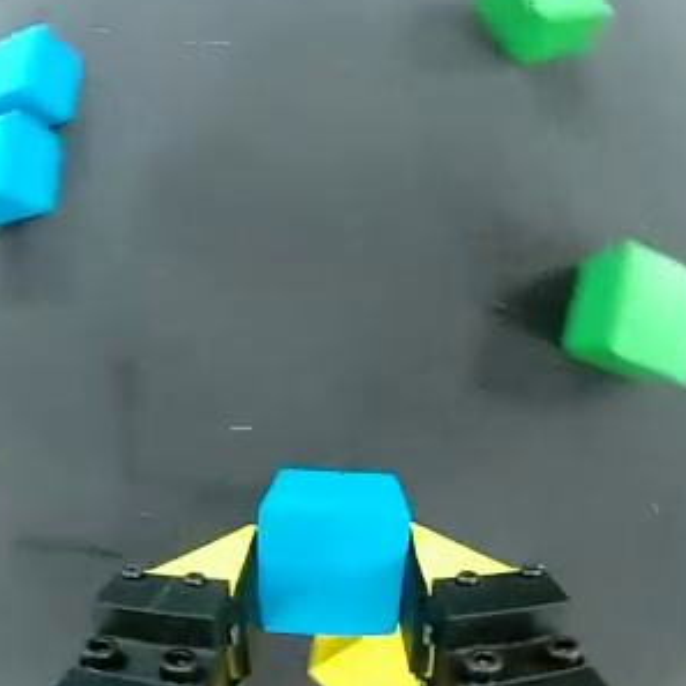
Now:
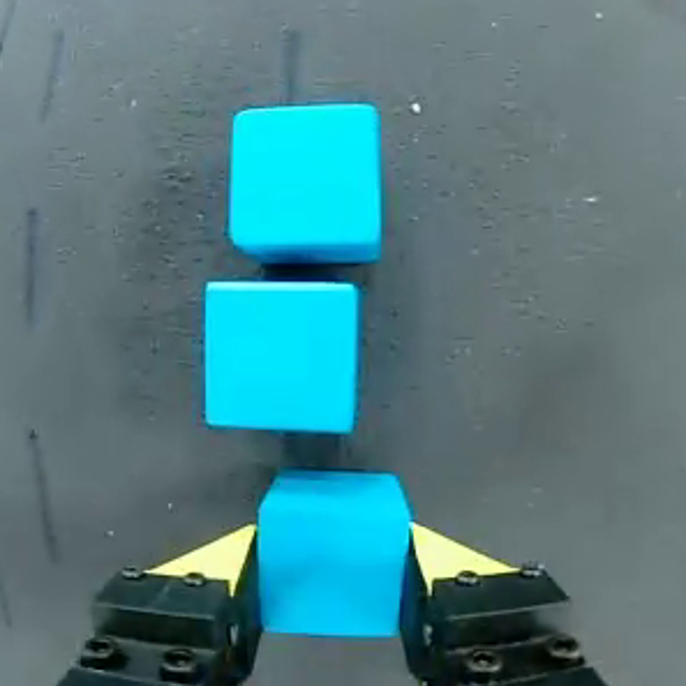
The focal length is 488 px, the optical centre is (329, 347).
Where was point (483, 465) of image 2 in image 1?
[135, 238]
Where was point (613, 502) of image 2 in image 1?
[260, 263]
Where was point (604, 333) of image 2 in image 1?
[231, 125]
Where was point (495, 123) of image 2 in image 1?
[160, 21]
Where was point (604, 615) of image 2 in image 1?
[289, 400]
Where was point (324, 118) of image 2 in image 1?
[23, 37]
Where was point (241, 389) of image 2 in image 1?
out of view
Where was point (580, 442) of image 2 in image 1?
[216, 210]
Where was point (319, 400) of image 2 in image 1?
out of view
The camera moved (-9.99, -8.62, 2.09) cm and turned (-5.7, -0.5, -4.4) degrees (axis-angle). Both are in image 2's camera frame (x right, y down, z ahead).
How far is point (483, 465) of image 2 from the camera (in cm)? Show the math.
Match in image 1: (135, 238)
Lens distortion: too large to triangulate
Depth ≈ 12.3 cm
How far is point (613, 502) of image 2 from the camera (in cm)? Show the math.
Match in image 1: (260, 263)
Lens distortion: too large to triangulate
Depth ≈ 12.0 cm
